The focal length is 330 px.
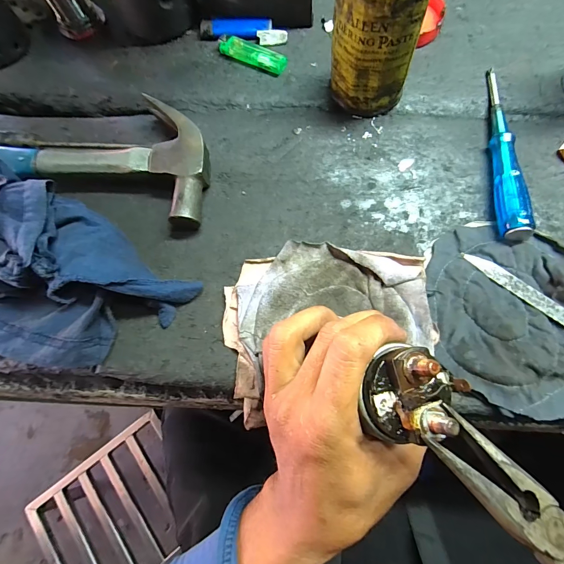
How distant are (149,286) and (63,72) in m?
0.31

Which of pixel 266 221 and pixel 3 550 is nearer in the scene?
pixel 266 221

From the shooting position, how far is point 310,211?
0.31 meters

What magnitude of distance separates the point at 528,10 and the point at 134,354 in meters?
0.56

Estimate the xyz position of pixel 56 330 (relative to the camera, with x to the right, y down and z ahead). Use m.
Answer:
(-0.171, 0.037, 0.269)

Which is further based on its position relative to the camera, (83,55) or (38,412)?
(38,412)

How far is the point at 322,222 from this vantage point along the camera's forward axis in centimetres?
30.4

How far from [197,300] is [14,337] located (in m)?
0.13

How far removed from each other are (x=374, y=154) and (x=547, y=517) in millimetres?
290

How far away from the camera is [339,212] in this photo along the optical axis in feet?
1.00

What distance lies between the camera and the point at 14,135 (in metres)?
0.34

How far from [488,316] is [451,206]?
0.351 feet

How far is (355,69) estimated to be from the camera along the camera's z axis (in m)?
0.29

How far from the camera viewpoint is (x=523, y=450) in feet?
1.87

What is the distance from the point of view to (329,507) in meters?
0.17

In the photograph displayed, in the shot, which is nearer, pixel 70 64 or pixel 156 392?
pixel 156 392

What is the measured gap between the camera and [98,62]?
0.39 m

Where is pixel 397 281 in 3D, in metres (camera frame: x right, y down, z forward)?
(0.093, -0.001, 0.260)

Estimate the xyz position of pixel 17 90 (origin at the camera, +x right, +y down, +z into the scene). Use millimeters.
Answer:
(-303, -221, 403)

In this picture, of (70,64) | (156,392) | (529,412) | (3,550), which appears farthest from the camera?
(3,550)

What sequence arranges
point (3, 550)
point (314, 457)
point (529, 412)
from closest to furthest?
point (314, 457) < point (529, 412) < point (3, 550)

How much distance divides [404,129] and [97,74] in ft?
1.14

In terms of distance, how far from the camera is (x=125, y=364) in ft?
0.92
